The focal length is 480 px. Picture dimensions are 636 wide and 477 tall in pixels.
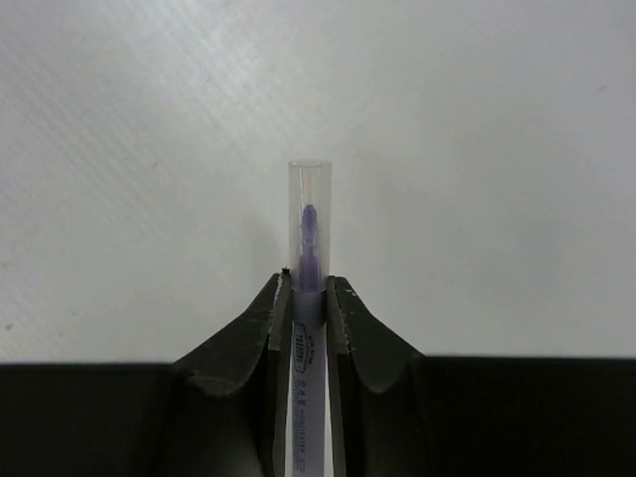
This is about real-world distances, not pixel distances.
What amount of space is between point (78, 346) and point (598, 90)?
0.920 feet

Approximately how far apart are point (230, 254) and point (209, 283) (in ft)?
0.051

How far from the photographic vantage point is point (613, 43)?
0.816 ft

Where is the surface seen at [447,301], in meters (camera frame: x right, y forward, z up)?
(0.063, 0.235, -0.030)

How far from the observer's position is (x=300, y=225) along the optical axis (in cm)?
14.3

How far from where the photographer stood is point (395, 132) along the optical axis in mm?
224

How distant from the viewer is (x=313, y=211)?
5.61 inches

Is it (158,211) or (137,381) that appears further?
(158,211)

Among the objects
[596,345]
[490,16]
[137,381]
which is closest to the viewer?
[137,381]

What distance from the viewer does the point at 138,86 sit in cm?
19.8

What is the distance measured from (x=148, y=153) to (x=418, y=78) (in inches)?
5.07

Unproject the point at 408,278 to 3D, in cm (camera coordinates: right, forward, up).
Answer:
(4.3, 22.9, -1.9)

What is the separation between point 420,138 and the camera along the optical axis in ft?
0.745

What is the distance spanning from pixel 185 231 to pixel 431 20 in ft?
0.500

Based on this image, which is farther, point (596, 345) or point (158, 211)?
point (596, 345)

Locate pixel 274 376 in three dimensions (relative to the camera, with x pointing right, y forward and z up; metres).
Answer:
(-0.008, 0.090, -0.026)

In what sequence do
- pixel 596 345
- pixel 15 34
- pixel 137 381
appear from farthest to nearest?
pixel 596 345
pixel 15 34
pixel 137 381

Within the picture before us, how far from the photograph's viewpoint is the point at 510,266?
0.241 meters

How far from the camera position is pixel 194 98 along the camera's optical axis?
20.4 cm

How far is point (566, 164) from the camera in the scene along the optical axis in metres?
0.245

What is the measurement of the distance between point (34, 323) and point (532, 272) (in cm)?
23.1

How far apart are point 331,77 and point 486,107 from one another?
7.9cm

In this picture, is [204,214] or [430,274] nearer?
[204,214]
